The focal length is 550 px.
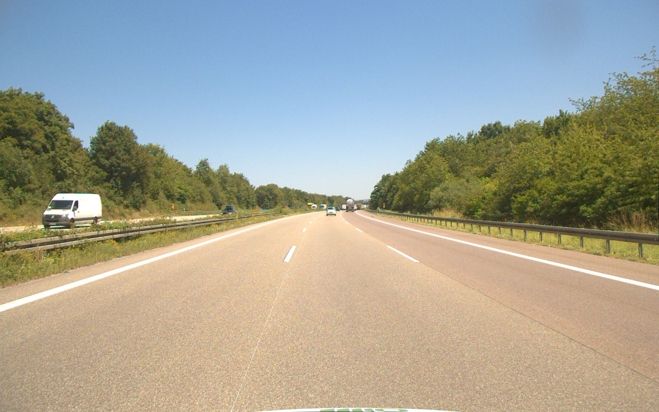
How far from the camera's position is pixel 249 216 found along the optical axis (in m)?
56.2

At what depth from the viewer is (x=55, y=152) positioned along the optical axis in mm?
69362

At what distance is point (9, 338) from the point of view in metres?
6.56

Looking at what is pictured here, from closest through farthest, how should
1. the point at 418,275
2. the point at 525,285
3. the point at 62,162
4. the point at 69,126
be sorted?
the point at 525,285 → the point at 418,275 → the point at 62,162 → the point at 69,126

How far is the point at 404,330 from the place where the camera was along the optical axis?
6.99 meters

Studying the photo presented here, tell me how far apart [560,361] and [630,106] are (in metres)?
38.7

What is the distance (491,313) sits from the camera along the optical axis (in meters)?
8.16

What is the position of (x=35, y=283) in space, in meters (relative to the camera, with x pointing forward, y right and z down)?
(11.42, -6.17, 1.60)

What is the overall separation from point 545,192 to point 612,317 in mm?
30841

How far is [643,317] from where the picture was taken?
7.86 m

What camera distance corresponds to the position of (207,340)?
6556 millimetres

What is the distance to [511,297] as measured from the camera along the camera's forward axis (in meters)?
9.58

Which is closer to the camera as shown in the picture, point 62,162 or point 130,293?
point 130,293

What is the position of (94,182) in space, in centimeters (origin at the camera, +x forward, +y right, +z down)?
(7957, -3454, -280)

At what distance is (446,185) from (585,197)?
43.8 m

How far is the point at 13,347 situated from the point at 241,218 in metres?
44.2

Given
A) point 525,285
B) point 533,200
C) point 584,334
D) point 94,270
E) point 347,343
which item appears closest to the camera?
point 347,343

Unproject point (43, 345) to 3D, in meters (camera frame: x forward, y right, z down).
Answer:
(6.23, -3.27, 1.53)

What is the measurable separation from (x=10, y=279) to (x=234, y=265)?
525 centimetres

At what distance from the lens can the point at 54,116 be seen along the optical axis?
70.5 m

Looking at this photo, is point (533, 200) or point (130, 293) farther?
point (533, 200)

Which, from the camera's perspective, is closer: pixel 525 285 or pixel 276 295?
pixel 276 295

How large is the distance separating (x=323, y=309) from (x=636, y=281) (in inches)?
303
